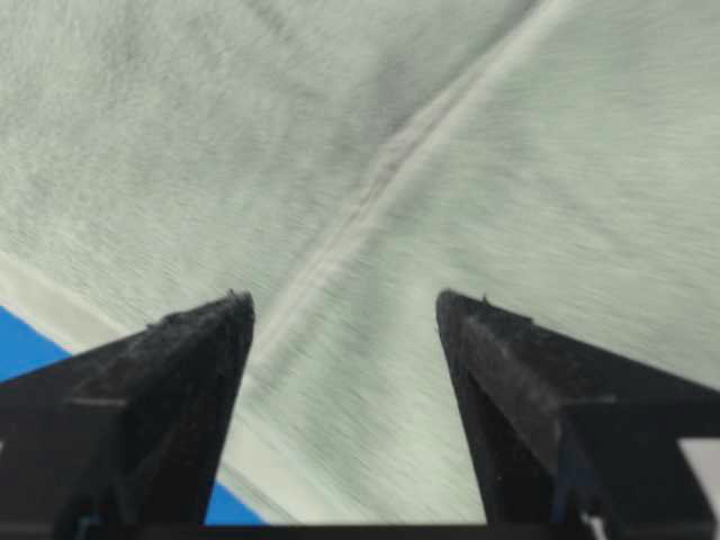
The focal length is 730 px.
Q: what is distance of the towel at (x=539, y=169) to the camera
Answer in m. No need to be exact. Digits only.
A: 0.31
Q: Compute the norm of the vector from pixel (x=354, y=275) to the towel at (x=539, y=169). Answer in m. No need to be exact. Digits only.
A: 0.09
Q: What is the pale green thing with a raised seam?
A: It is a piece of soft fabric, like a towel.
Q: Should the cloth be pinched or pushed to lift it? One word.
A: Pinched
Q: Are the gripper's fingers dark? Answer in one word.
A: Yes
